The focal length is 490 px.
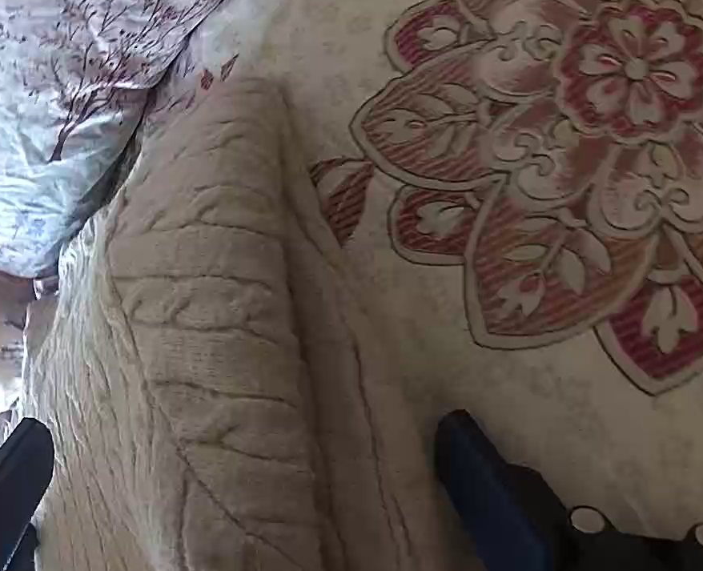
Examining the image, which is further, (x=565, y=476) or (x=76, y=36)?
(x=76, y=36)

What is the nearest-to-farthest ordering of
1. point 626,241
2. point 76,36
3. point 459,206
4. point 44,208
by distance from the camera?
1. point 626,241
2. point 459,206
3. point 76,36
4. point 44,208

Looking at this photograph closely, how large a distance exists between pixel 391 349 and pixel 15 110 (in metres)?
0.18

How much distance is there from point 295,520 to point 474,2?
0.13m

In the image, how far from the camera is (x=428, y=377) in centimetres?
12.1

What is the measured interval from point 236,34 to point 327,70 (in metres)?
0.05

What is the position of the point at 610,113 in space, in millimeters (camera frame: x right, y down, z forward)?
(61, -38, 97)

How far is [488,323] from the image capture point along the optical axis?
11.4cm

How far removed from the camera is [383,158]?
0.13 meters

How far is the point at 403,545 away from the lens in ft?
0.32

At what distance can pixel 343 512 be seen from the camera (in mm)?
100

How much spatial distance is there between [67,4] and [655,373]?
0.21 m

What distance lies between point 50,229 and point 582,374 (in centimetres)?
26.0

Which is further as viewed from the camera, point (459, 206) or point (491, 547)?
point (459, 206)

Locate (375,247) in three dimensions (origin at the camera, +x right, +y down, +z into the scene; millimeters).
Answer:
(7, -10, 133)

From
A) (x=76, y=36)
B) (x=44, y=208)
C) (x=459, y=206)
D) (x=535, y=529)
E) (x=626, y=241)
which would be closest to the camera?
(x=535, y=529)

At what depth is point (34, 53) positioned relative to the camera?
0.15 metres

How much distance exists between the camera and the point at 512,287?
11.2 centimetres

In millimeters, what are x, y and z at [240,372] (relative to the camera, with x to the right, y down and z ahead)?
(-22, 18, 98)

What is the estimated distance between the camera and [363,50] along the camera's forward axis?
14.0 cm

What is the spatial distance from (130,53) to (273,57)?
0.07 m

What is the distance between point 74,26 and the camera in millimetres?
148

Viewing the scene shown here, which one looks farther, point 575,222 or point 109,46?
point 109,46
